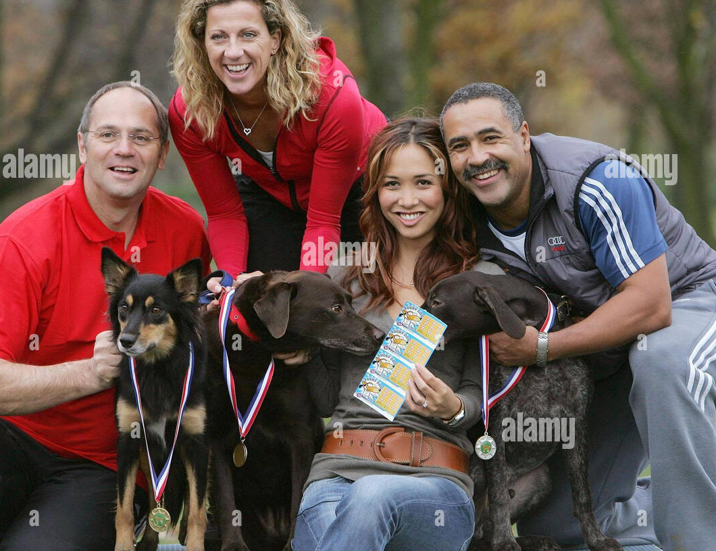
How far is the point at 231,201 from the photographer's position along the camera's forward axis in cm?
434

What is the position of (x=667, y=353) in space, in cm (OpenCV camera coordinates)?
(117, 30, 344)

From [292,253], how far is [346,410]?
1.14 meters

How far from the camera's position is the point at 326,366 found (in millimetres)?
3876

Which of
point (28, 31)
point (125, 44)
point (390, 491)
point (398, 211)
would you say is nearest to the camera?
point (390, 491)

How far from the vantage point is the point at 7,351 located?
11.7 ft

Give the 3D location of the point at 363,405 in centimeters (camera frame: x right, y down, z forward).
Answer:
(2, 52, 360)

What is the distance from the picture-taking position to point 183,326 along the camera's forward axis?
357cm

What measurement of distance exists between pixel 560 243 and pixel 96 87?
14011 mm

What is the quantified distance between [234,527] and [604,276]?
1821 mm

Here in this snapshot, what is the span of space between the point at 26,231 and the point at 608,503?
9.03 feet

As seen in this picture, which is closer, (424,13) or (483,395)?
(483,395)

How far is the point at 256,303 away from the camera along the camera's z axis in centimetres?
367

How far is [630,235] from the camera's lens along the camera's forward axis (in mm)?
3549

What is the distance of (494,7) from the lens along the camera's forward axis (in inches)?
827

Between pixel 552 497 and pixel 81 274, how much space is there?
7.37ft

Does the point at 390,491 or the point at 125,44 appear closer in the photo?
the point at 390,491

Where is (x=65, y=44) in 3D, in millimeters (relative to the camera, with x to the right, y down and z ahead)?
(-4450, -3511, 13698)

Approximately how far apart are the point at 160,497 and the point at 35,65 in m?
25.3

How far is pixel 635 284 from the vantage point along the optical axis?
3.54 meters

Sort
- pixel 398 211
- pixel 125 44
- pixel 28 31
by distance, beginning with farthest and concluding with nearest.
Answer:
1. pixel 28 31
2. pixel 125 44
3. pixel 398 211

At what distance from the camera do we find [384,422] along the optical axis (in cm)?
353

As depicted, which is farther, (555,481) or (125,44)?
(125,44)
